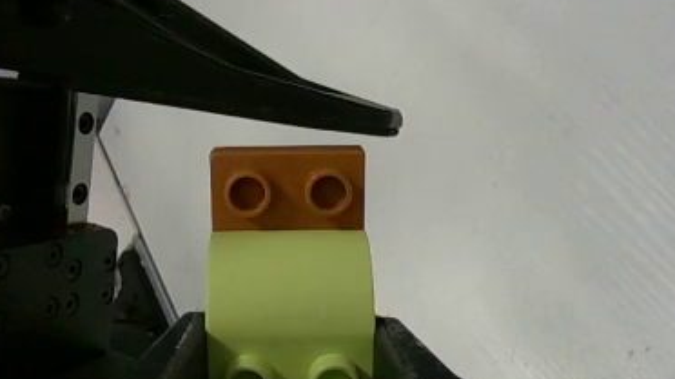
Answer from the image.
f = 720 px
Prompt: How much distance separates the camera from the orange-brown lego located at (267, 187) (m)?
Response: Close to 0.141 meters.

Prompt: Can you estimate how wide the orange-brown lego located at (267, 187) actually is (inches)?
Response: It measures about 0.6 inches.

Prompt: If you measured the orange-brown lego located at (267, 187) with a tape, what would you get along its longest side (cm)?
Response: About 3.1 centimeters, I think.

